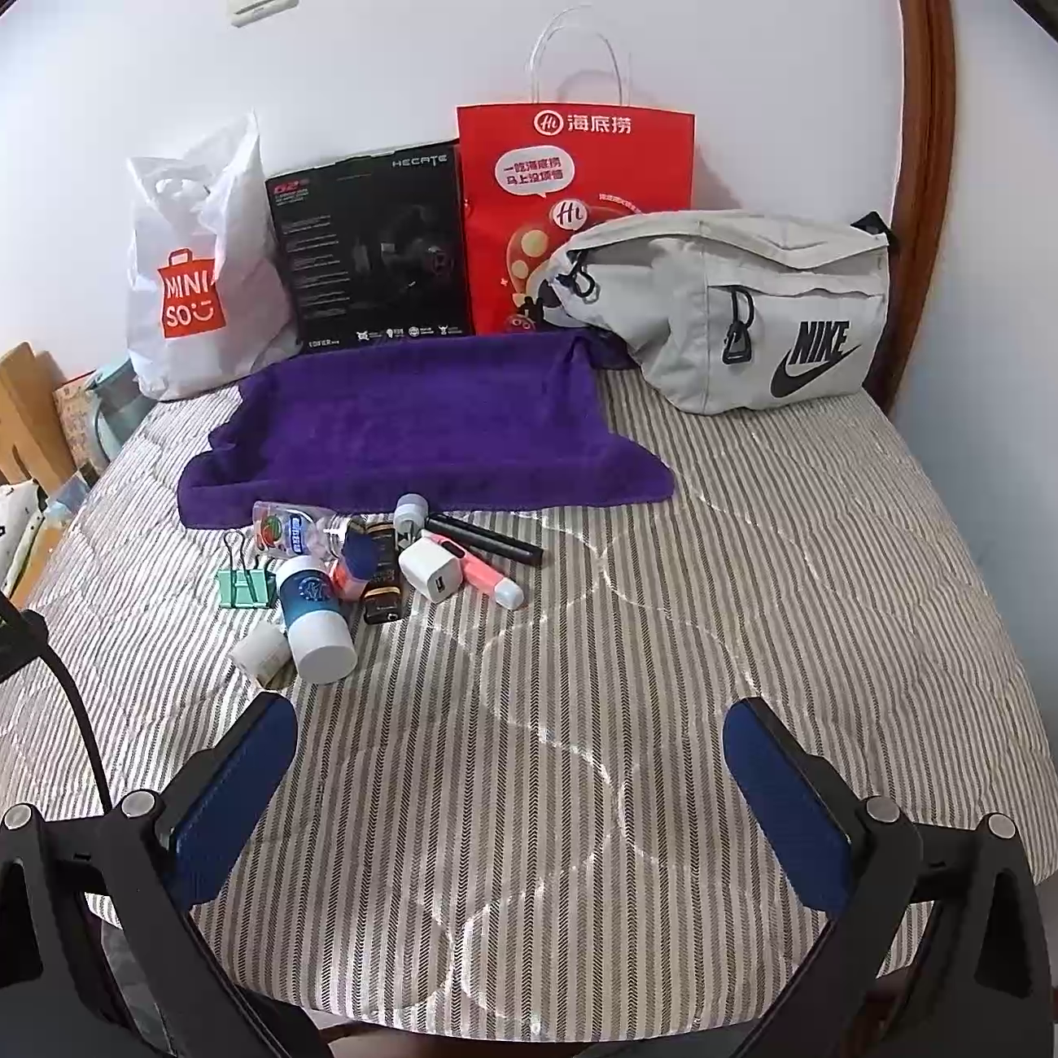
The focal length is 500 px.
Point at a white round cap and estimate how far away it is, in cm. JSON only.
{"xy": [318, 637], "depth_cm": 25.4}
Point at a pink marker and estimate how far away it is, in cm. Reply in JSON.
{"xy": [481, 574], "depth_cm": 30.1}
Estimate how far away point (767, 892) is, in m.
0.179
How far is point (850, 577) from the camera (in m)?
0.296
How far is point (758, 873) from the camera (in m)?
0.187
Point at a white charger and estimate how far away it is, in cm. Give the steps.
Pixel: (430, 567)
Edges: (408, 546), (454, 592)
Size in pixels = √((454 − 408)² + (592 − 546)²) = 65 px
Physical size ≈ 4.0 cm
Depth = focal length × physical size ÷ size in pixels = 500 × 4.0 ÷ 65 = 30.8 cm
